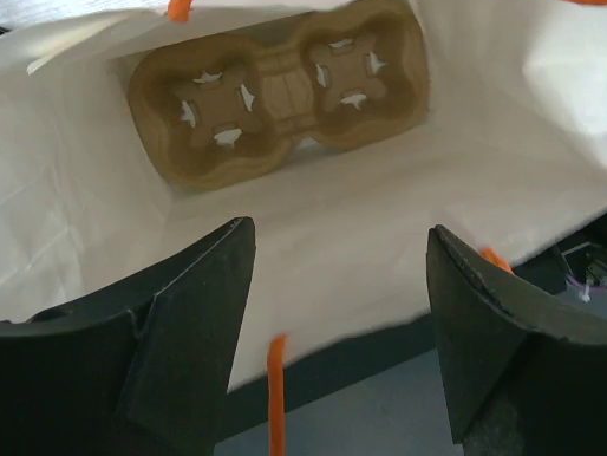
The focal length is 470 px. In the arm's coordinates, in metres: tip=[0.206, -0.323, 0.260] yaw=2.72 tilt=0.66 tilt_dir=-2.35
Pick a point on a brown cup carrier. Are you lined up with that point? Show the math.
Brown cup carrier: pixel (223, 104)
Where the gripper would land if lowered straight down: (276, 125)
Gap right in the picture: about -0.038 m
Gap up in the picture: about 0.014 m
Picture right, in the arm's axes = (cos(yaw), sin(yaw)) = (cos(2.72), sin(2.72)) = (-0.912, 0.409)
Picture up, in the arm's axes = (-sin(yaw), cos(yaw)) = (-0.409, -0.912)
Move = gap right * picture right + gap up * picture up = -0.038 * (-0.912, 0.409) + 0.014 * (-0.409, -0.912) = (0.029, -0.028) m
New position = tip + move = (0.206, -0.323) + (0.029, -0.028) = (0.235, -0.351) m
Length of the move = sqrt(0.029^2 + (-0.028)^2) = 0.040 m
Lined up (within 0.02 m)? 0.040 >= 0.02, so no
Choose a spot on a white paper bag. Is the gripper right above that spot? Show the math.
White paper bag: pixel (539, 134)
Where the gripper would land if lowered straight down: (276, 125)
Gap right in the picture: about 0.106 m
Gap up in the picture: about 0.019 m
Picture right, in the arm's axes = (cos(yaw), sin(yaw)) = (cos(2.72), sin(2.72)) = (-0.912, 0.409)
Picture up, in the arm's axes = (-sin(yaw), cos(yaw)) = (-0.409, -0.912)
Move = gap right * picture right + gap up * picture up = 0.106 * (-0.912, 0.409) + 0.019 * (-0.409, -0.912) = (-0.104, 0.026) m
New position = tip + move = (0.206, -0.323) + (-0.104, 0.026) = (0.102, -0.297) m
Length of the move = sqrt((-0.104)^2 + 0.026^2) = 0.107 m
Lined up (within 0.02 m)? 0.107 >= 0.02, so no
